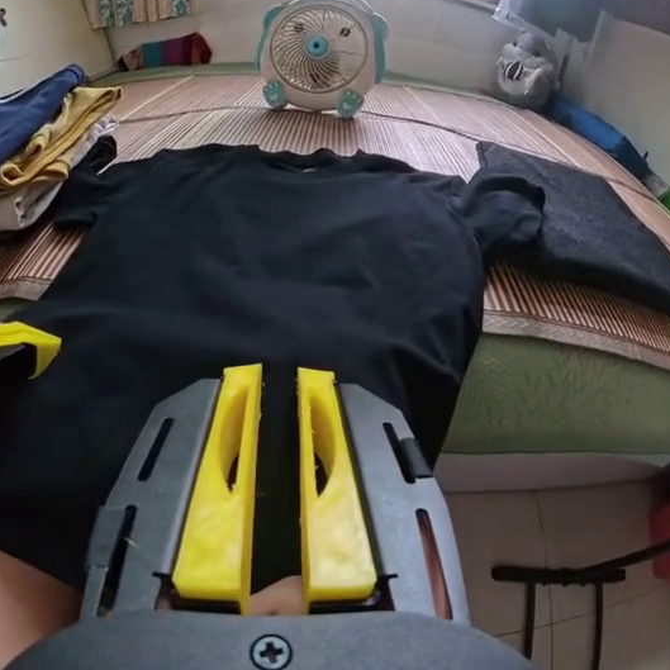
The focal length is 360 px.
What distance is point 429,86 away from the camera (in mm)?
1463

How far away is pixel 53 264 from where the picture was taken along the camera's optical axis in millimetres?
381

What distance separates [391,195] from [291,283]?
0.847 ft

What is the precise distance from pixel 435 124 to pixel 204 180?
2.308 feet

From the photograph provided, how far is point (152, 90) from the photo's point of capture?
3.723ft

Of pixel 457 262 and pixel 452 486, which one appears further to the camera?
pixel 452 486

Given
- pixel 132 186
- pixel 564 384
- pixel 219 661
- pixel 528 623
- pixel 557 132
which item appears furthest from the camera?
pixel 557 132

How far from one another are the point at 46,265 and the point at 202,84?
1.222 m

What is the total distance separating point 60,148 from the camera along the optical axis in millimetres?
405

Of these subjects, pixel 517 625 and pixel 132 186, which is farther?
pixel 517 625

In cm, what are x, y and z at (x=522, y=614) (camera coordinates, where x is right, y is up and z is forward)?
(47.6, -63.0, 60.8)

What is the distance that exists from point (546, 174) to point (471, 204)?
0.947ft

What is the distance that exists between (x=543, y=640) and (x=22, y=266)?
4.190 ft

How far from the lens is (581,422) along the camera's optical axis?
0.392 m

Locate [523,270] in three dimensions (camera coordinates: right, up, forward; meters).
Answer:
(0.259, 0.093, 0.454)

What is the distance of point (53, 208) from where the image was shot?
45.2cm

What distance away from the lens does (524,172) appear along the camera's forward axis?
0.593 m

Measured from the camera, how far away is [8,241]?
1.370ft

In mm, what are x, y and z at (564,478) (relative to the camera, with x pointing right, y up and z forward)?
(609, -343, 772)

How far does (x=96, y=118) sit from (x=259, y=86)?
802 mm

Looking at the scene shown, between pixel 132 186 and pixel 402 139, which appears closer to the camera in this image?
pixel 132 186

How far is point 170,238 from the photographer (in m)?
0.403

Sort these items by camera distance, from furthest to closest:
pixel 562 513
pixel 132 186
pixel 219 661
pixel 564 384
pixel 562 513 > pixel 132 186 > pixel 564 384 > pixel 219 661
